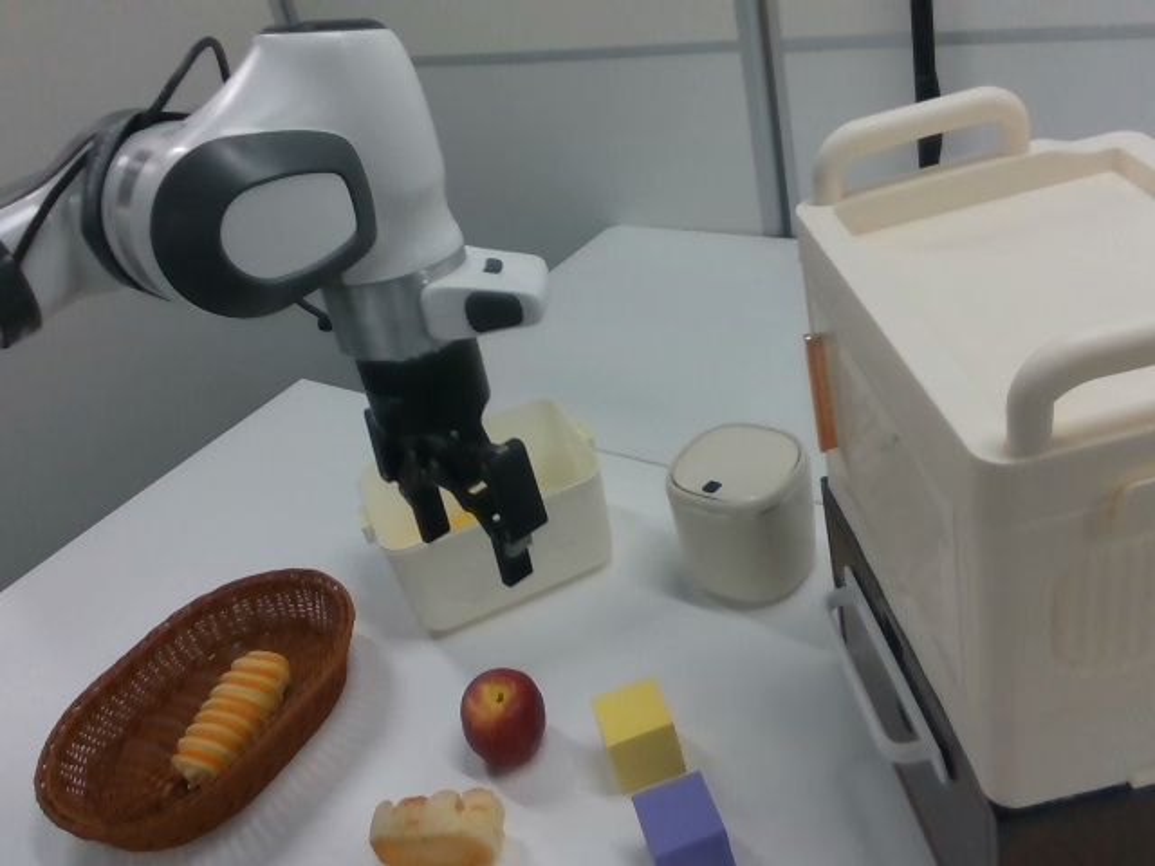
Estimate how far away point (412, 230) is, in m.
0.599
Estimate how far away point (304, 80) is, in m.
0.546
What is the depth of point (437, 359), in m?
0.641
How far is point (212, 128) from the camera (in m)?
0.530
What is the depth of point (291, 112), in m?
0.543
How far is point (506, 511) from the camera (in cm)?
65.2
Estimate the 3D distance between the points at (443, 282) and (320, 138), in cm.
10.3
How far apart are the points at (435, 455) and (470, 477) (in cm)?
2.5
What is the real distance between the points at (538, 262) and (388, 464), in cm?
19.0
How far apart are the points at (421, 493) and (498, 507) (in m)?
0.114
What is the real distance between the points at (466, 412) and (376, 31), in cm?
21.9
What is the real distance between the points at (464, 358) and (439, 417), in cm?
3.8
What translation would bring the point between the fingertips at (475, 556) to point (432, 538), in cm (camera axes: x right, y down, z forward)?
-3.3, -1.0, 2.7
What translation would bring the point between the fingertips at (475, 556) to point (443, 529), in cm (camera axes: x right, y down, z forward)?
-2.6, -1.5, 3.2
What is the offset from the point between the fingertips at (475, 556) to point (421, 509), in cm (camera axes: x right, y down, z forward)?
-3.9, -3.1, 1.5
